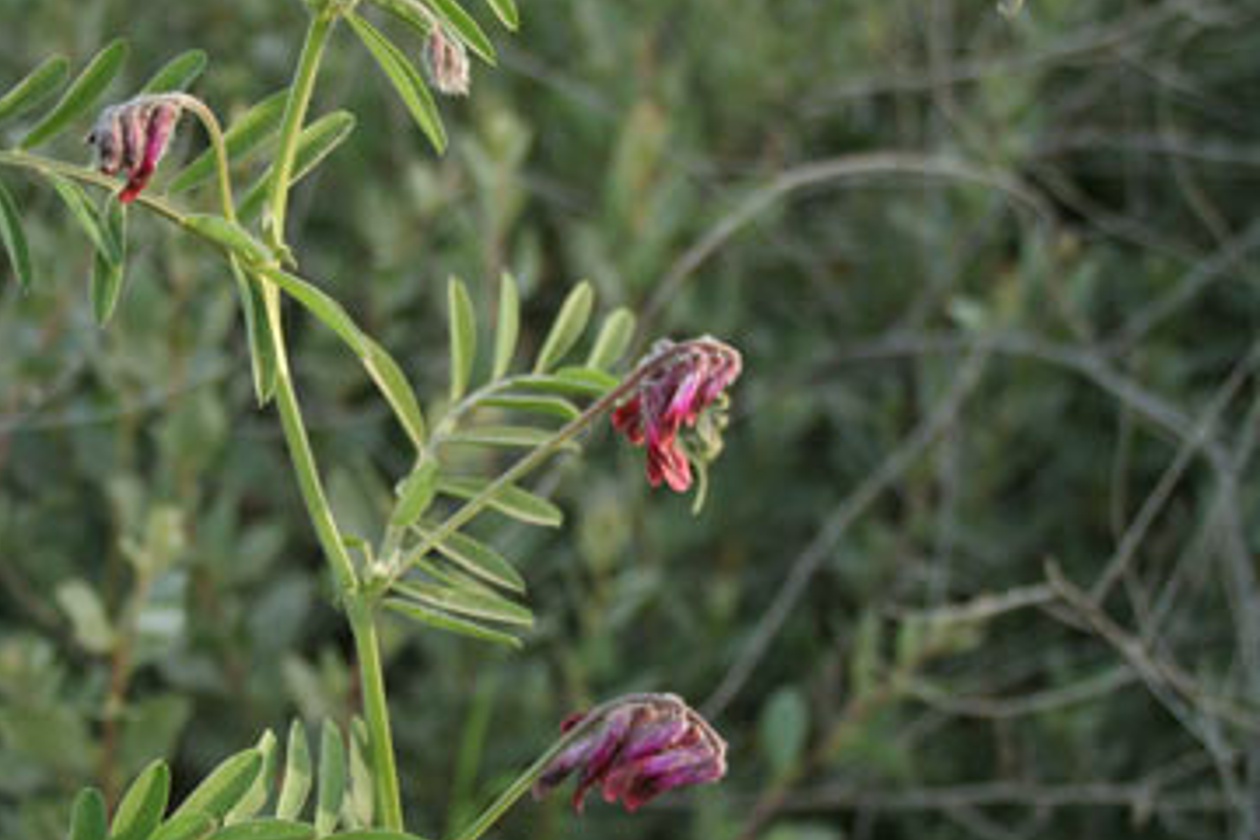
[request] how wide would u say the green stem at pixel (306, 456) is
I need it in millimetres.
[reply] 3
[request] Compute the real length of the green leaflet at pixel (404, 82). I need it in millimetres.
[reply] 23
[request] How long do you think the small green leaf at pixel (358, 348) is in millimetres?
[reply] 31
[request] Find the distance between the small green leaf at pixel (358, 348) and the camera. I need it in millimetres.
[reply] 448
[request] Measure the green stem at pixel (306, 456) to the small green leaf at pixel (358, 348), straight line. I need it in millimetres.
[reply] 16
